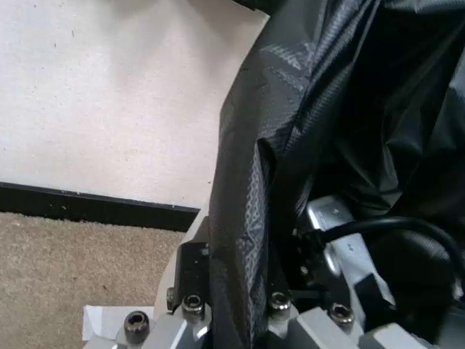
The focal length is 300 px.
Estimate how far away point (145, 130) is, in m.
0.545
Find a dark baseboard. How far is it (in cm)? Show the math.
Position in the image: (27, 196)
Opposite edges: (47, 217), (51, 189)
Span in pixels = √((51 - 47)² + (217 - 189)²) = 28 px
Actual span ≈ 5.3 cm
Distance = focal length × actual span / span in pixels = 300 × 5.3 / 28 = 56.8 cm
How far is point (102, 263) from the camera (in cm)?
58.7
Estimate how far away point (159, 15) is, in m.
0.447
